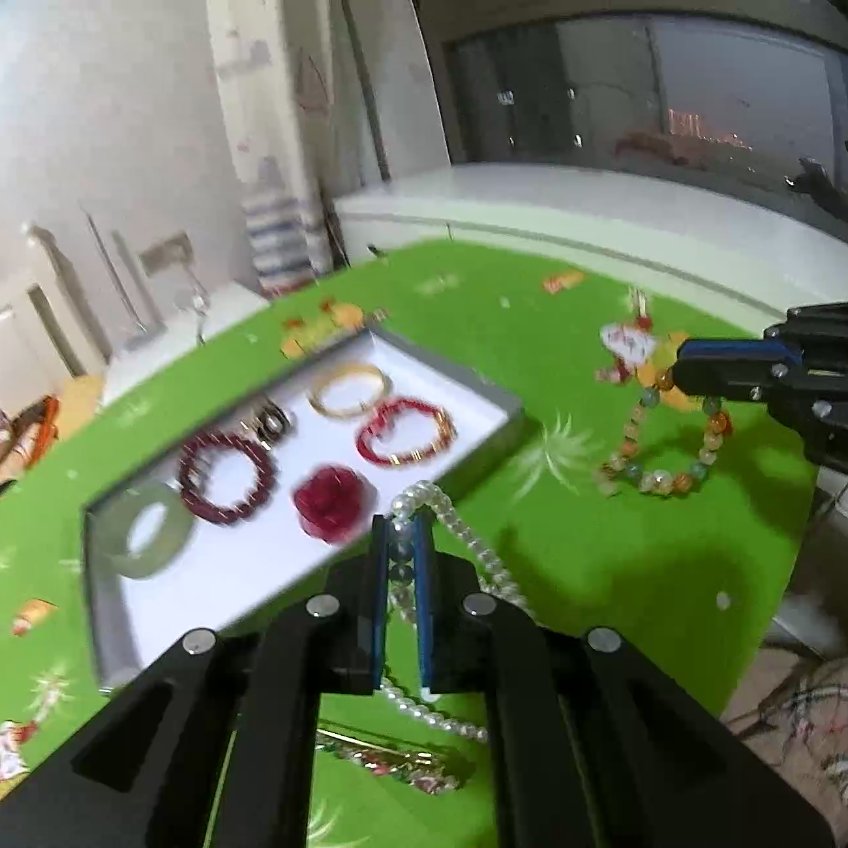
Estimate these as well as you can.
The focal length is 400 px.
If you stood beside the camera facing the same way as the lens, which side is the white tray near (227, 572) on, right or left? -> left
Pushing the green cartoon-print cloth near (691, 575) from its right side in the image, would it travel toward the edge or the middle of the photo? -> the middle
